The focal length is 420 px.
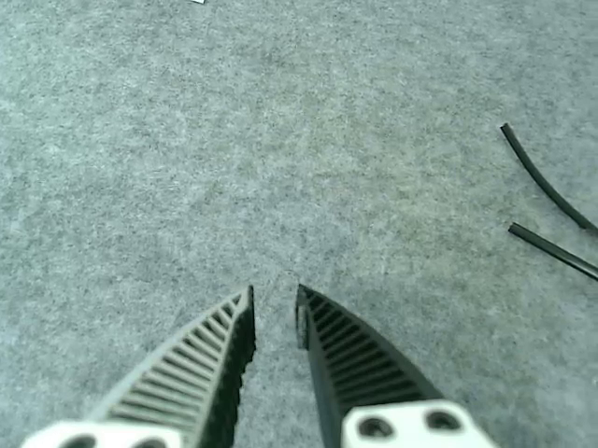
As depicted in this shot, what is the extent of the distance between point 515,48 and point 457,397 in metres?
0.215

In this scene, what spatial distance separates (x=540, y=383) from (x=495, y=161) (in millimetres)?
115

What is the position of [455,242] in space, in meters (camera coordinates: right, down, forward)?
(0.080, 0.009, 0.215)

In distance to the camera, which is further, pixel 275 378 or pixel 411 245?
pixel 411 245

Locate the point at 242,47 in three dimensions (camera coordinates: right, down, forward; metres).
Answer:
(-0.034, -0.110, 0.263)

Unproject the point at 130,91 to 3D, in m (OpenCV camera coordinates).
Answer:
(-0.097, -0.078, 0.247)

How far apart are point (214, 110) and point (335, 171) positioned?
79 mm

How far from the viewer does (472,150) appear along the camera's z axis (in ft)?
0.775

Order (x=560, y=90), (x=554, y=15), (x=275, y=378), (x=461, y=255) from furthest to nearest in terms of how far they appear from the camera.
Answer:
(x=554, y=15) → (x=560, y=90) → (x=461, y=255) → (x=275, y=378)

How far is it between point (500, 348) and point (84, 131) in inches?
9.49

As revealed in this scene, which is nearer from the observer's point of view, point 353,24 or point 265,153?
point 265,153

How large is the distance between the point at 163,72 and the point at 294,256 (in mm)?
140

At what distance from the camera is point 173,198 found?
0.220m

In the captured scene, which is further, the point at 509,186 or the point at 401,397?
the point at 509,186

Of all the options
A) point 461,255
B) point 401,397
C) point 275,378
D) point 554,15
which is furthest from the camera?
point 554,15

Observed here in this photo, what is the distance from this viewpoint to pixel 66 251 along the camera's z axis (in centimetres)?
20.8

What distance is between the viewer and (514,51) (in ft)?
0.873

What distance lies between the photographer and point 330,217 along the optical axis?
0.715ft

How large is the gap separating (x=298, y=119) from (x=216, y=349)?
0.169 m

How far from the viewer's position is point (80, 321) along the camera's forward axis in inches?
7.68

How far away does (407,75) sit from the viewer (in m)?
0.256

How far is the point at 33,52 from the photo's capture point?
0.844 feet

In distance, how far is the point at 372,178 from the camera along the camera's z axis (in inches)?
8.96
